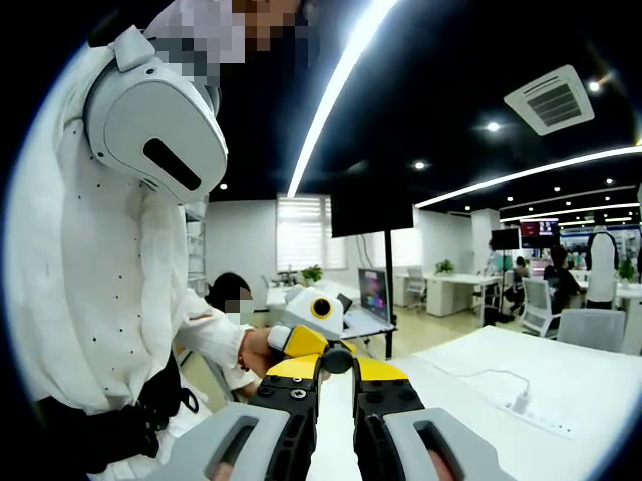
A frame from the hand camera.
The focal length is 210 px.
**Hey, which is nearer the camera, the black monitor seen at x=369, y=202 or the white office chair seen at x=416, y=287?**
Looks like the black monitor.

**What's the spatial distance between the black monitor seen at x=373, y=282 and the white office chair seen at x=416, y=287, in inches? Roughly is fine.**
It comes to 144 in.

